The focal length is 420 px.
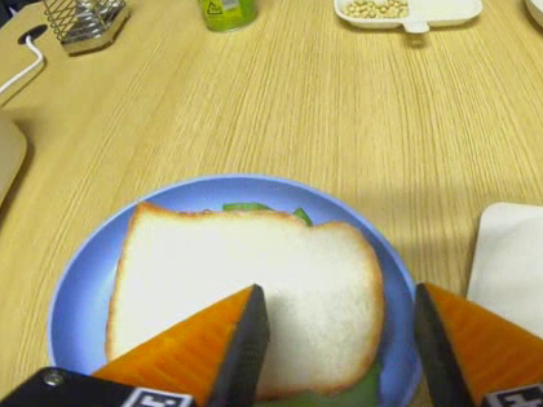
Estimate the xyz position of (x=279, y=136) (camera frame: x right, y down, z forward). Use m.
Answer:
(0.006, -0.058, 0.317)

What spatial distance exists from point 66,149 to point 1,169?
0.223 feet

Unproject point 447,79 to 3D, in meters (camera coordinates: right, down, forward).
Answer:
(0.148, -0.117, 0.319)

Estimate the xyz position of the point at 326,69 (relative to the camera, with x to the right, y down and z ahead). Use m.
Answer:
(0.047, -0.136, 0.357)

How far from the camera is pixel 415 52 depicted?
348 mm

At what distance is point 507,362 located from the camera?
0.091 meters

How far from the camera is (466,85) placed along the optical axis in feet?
1.014

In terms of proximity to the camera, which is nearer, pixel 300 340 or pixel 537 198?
pixel 300 340

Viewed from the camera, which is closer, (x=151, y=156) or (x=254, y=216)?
(x=254, y=216)

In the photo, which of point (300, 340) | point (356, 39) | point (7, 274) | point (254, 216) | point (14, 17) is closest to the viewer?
point (300, 340)

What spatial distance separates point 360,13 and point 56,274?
38.7cm

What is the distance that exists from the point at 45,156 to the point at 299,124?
0.234 m

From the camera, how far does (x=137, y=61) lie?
0.422 meters

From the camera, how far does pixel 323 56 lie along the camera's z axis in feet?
1.209

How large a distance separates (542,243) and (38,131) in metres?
0.439

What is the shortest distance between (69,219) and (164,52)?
23.7cm

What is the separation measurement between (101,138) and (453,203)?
291 millimetres

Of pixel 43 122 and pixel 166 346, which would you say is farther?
pixel 43 122

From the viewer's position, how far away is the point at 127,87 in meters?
0.394

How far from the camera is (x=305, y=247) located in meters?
0.194

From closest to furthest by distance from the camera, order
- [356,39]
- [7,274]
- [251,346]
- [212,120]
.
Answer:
[251,346] → [7,274] → [212,120] → [356,39]

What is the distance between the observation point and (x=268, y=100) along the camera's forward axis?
1.131 feet

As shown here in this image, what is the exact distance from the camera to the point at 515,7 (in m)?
0.365
